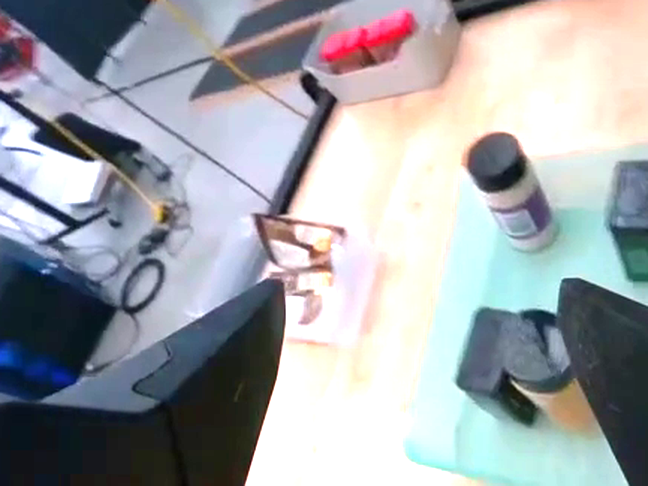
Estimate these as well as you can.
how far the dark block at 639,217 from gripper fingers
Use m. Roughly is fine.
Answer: Approx. 0.26 m
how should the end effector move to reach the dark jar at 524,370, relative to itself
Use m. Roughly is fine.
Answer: Right by 0.08 m, down by 0.12 m and forward by 0.14 m
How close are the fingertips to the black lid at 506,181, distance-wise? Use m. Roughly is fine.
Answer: Approx. 0.27 m
